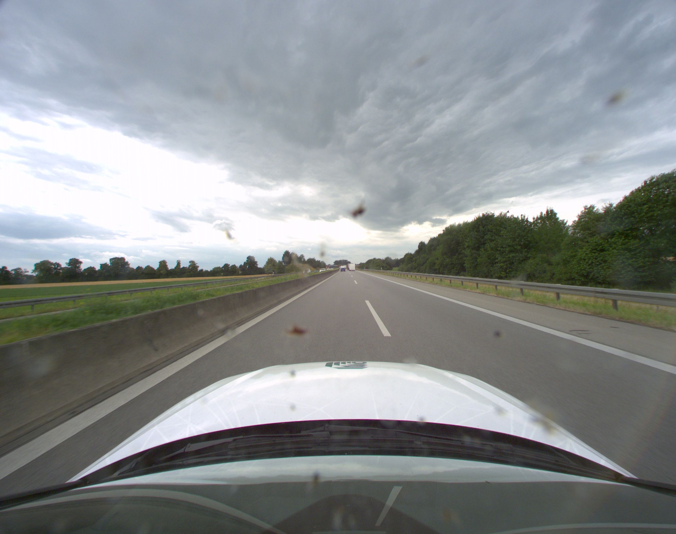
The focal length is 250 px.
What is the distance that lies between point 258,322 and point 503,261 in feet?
171

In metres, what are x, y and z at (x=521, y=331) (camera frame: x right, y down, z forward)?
(3.95, 1.44, 5.58)

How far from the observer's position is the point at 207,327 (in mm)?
5743

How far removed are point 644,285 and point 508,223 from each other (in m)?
27.5

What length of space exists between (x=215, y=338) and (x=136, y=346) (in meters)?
1.67

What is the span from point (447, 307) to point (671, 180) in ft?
126

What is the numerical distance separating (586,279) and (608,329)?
34012mm

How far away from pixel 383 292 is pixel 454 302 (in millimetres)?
4636

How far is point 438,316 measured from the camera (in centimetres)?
736

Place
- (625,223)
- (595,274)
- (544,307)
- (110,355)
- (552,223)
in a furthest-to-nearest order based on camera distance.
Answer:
(552,223) → (625,223) → (595,274) → (544,307) → (110,355)

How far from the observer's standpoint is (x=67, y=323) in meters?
3.59

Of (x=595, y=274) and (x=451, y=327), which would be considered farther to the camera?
(x=595, y=274)

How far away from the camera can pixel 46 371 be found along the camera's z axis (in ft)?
9.03

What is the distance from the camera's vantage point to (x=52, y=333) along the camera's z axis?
293cm

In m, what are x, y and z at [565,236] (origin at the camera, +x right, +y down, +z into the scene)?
(37.74, -4.85, 42.90)

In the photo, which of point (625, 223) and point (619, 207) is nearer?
point (619, 207)

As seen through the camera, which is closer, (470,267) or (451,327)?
(451,327)

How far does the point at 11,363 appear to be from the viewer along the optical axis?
2.51 meters

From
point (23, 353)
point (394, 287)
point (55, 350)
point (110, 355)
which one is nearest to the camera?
point (23, 353)

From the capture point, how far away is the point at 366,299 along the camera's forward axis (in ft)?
38.4

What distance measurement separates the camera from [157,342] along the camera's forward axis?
428 centimetres

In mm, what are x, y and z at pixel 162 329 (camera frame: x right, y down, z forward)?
(-3187, 1117, 4462)

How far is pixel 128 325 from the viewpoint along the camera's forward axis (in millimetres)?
3843
